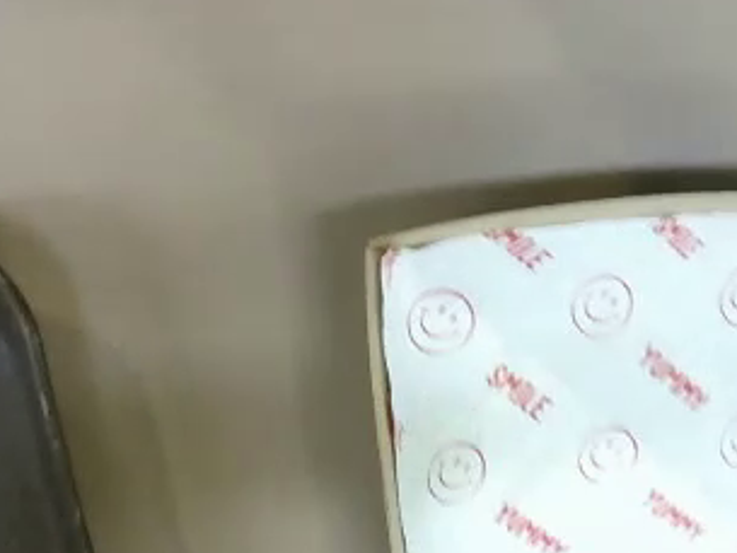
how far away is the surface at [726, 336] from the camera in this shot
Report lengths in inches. Approximately 9.2 in.
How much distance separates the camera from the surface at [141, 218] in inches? That's 9.1 in.
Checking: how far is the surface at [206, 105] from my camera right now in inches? 8.9 in from the camera.
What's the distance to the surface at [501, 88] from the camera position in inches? Roughly 9.1 in from the viewpoint.
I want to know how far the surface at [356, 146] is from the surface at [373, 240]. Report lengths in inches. Roughly 1.0 in in a straight line.
